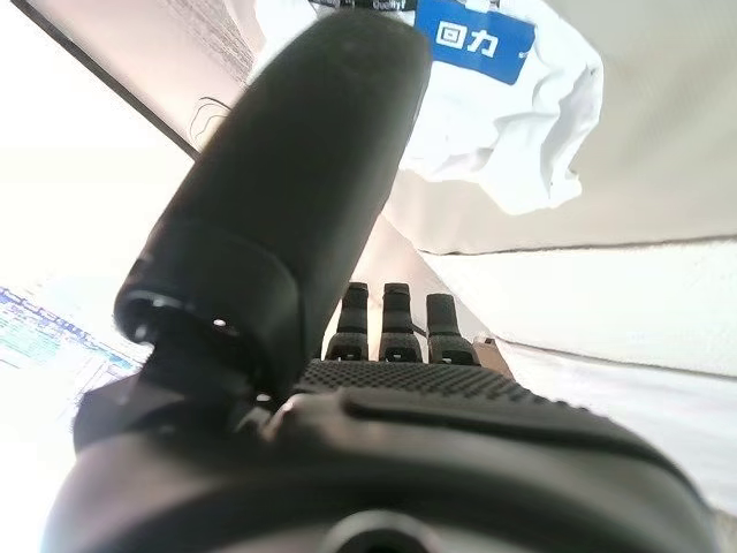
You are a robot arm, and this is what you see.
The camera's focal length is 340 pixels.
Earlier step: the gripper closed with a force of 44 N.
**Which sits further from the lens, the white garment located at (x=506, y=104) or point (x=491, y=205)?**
point (x=491, y=205)

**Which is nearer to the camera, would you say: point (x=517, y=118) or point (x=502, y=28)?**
point (x=502, y=28)

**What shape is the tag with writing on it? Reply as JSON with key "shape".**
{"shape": "rectangle"}

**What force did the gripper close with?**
The gripper closed with a force of 44 N.

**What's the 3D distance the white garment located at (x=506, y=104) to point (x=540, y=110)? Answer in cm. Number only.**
3.4

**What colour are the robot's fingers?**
Black

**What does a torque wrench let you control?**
How tightly a fastener is turned

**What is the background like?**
Pale, brightly lit surfaces

